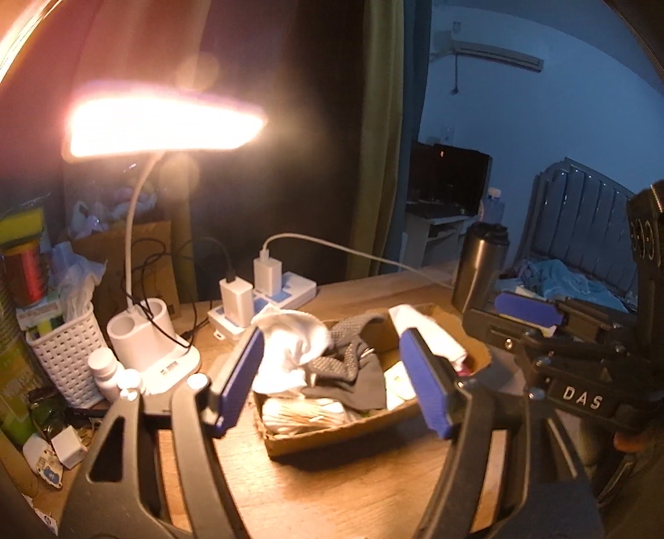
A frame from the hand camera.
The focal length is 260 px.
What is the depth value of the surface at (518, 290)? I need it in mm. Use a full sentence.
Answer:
From where the picture was taken, the surface at (518, 290) is about 399 millimeters away.
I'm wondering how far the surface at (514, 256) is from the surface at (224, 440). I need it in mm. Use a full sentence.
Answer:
The real-world distance between the surface at (224, 440) and the surface at (514, 256) is approximately 2246 millimeters.
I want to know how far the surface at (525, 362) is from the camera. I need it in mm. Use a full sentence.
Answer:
The estimated depth of the surface at (525, 362) from the camera is 93 millimeters.
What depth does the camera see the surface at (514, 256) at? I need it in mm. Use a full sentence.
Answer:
From the lens, the surface at (514, 256) is about 1705 millimeters away.
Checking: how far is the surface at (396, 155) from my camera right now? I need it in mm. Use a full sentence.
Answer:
The picture puts the surface at (396, 155) at a depth of 934 millimeters.
